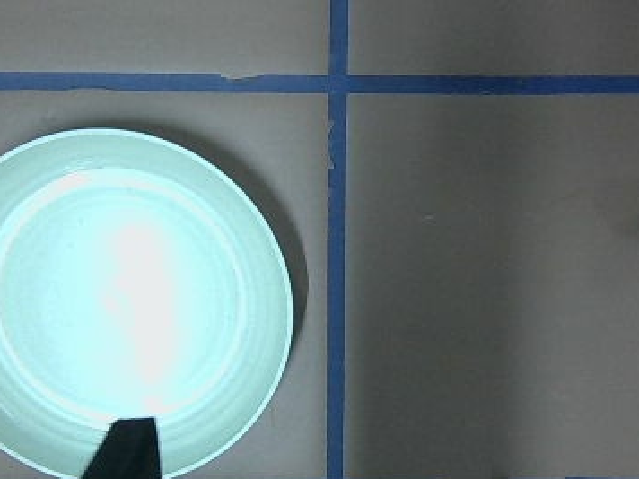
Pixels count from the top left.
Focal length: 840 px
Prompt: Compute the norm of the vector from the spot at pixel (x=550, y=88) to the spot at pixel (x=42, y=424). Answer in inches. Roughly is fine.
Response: 13 inches

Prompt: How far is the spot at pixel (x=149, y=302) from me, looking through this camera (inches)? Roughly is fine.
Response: Estimated at 19 inches.

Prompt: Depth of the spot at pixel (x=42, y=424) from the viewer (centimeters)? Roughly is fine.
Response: The depth is 48 centimeters.

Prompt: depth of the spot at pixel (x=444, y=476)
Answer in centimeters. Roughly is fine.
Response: 50 centimeters.

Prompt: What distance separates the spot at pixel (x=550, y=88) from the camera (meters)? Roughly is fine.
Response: That's 0.45 meters.

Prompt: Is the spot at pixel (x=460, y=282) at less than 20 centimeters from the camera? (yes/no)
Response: No

